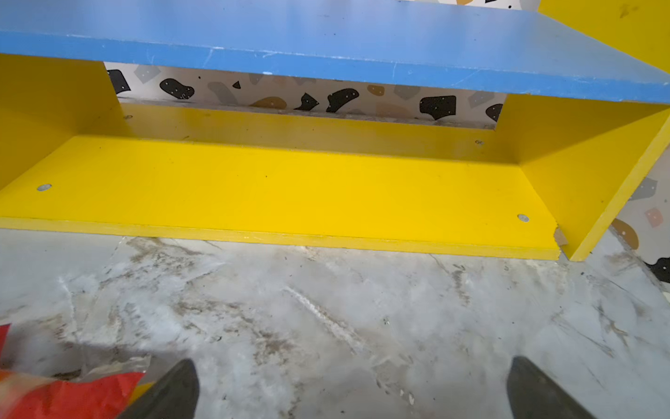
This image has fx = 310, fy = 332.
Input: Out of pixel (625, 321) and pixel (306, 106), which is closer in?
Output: pixel (625, 321)
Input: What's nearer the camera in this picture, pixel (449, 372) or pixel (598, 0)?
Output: pixel (449, 372)
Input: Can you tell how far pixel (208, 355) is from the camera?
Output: approximately 19.9 cm
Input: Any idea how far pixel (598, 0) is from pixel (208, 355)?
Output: approximately 37.2 cm
